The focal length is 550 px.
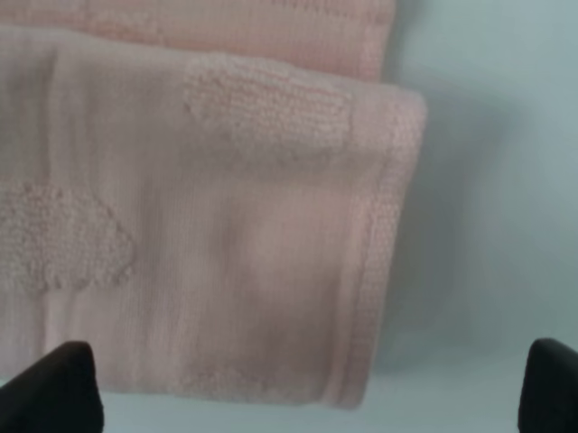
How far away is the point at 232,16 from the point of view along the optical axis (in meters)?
0.146

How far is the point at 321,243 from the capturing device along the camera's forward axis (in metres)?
0.149

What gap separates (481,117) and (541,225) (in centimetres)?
3.8

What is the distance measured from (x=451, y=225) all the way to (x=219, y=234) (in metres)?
0.069

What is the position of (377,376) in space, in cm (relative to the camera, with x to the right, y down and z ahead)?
(2.8, 5.2, 18.2)

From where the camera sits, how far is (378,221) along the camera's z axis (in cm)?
14.6

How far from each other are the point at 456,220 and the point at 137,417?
0.123 meters

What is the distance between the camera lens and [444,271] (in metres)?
0.170

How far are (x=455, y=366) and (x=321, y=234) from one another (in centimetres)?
7.1

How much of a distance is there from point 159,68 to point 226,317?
6.8 cm

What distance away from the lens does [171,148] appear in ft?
0.464

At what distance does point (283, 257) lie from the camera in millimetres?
149

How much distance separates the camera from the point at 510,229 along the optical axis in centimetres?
16.6

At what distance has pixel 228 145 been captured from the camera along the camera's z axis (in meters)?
0.139

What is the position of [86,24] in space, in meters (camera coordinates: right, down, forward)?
(-0.054, -0.051, 0.147)

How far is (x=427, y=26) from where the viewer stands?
0.148 meters

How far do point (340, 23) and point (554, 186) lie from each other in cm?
7.8

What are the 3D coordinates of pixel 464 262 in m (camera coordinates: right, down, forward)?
(0.053, 0.014, 0.169)
